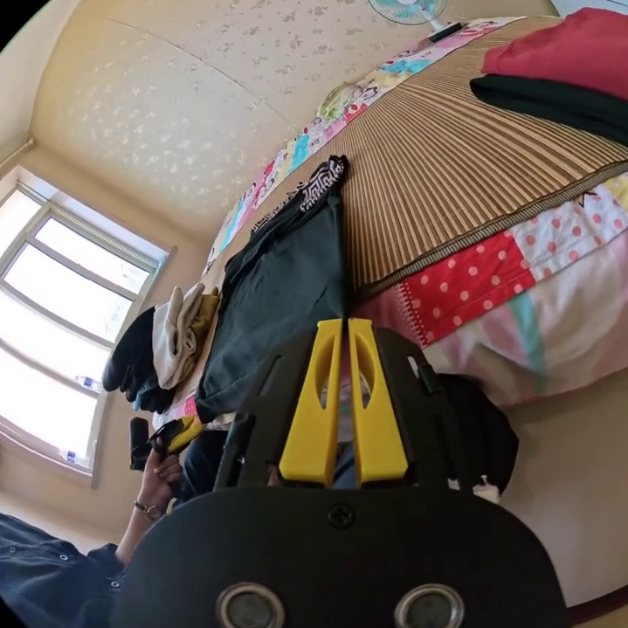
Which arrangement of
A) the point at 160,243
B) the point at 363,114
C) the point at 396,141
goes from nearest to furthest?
the point at 396,141 → the point at 363,114 → the point at 160,243

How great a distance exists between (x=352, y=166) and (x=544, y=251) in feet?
1.655

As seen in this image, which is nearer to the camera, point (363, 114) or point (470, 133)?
point (470, 133)

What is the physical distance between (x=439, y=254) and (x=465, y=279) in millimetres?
38

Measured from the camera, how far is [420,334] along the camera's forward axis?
8.35 inches

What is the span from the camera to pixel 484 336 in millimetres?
179

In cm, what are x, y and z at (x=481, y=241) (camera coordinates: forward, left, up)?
(18.3, -15.0, 6.8)

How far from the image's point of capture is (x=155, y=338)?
32.63 inches

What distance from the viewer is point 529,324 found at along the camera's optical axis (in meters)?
0.154

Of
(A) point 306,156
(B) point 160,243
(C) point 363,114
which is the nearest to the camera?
(C) point 363,114

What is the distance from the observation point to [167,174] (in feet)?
5.572

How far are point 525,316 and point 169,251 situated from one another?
2452mm

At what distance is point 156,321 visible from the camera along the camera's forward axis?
86.7cm

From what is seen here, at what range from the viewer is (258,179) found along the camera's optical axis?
5.511ft

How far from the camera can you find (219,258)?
1.317 m

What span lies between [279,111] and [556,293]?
1.894 metres

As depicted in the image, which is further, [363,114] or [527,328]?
[363,114]

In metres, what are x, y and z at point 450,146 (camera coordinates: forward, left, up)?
(0.280, -0.197, 0.257)

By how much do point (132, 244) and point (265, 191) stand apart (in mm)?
1596

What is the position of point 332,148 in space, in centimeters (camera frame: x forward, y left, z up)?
(74.0, -5.1, 57.9)

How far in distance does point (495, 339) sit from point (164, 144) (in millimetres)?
2338

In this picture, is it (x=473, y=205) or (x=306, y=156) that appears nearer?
(x=473, y=205)

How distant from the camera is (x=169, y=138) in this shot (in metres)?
1.451
